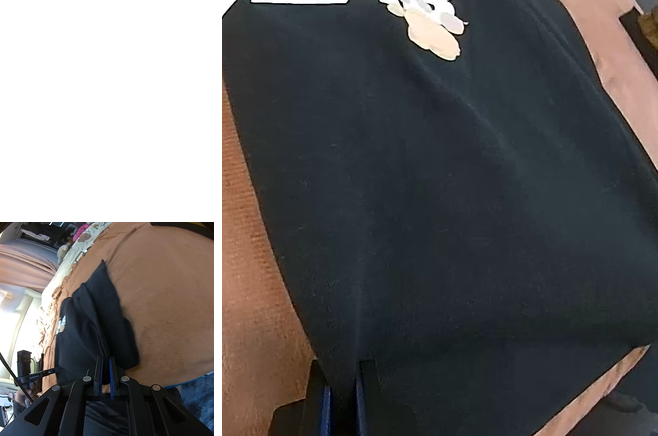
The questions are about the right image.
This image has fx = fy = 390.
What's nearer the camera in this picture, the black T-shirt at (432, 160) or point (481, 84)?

black T-shirt at (432, 160)

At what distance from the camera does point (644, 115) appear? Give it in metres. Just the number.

0.347

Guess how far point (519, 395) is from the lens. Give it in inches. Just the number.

5.9

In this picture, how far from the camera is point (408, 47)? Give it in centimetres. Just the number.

15.8

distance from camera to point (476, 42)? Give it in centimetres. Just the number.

19.9

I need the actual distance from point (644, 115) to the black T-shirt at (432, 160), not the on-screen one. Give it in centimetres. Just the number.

30.1

